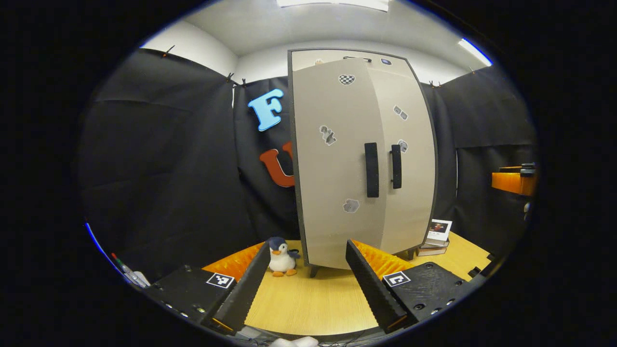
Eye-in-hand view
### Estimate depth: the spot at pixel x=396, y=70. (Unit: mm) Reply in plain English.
The picture puts the spot at pixel x=396, y=70 at a depth of 368 millimetres.

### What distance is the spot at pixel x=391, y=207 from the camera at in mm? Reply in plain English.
The range from the camera to the spot at pixel x=391, y=207 is 428 millimetres.

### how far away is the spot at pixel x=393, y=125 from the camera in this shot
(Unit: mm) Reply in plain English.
Along the camera's viewing axis, the spot at pixel x=393, y=125 is 388 millimetres out.

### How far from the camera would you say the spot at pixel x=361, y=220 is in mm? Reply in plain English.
The z-distance from the camera to the spot at pixel x=361, y=220 is 429 millimetres.

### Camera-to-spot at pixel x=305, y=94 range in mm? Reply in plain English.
The spot at pixel x=305, y=94 appears at a camera distance of 425 millimetres.

